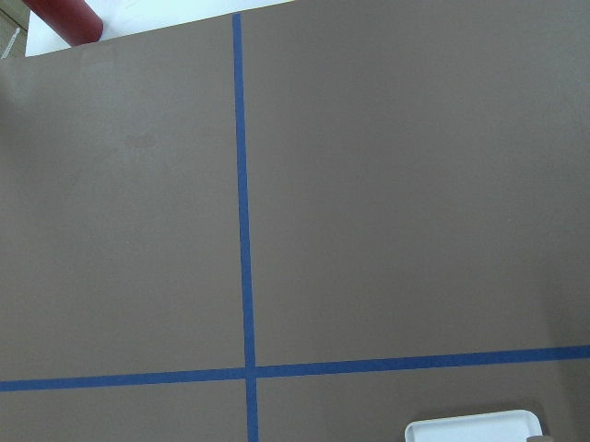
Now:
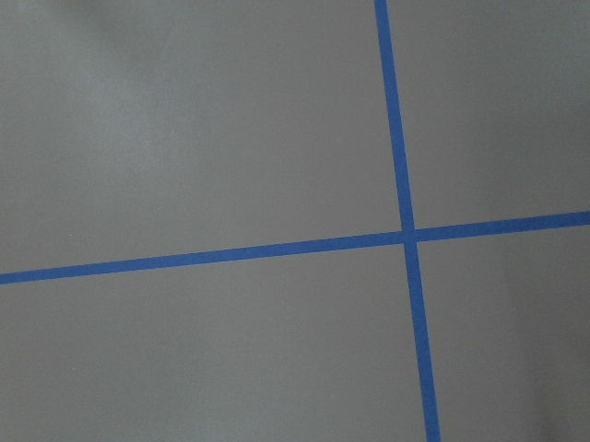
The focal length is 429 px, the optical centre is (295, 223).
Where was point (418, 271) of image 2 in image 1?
[255, 403]
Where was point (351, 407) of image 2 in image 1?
out of view
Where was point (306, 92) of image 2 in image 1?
[179, 243]
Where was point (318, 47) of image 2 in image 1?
[191, 206]
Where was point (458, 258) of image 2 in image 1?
[287, 393]
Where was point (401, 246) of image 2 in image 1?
[243, 380]
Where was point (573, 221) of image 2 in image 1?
[376, 366]
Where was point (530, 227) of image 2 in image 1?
[343, 370]
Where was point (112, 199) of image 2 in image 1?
[14, 325]
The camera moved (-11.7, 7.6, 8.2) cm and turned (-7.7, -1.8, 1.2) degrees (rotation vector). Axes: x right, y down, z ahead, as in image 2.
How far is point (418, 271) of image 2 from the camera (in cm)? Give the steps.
Same point in image 1: (255, 403)
Lens distortion: small
Corrected for the turn = (255, 403) rotated by (7.7, 1.8, -1.2) degrees = (273, 339)
Disparity in x = 273 − 418 = -145 px
Pixels from centre = 273 − 295 = -22 px
Depth = (focal length × move right − pixels from centre × move ahead) ÷ disparity = (429 × (-11.7) − (-22) × 8.2) ÷ (-145) = (-5019.3 − (-180.4)) ÷ (-145) = -4838.9 ÷ (-145) = 33.4 cm
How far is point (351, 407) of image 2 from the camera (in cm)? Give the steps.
Same point in image 1: out of view, so can't triangulate
Estimated depth ≈ 33.4 cm
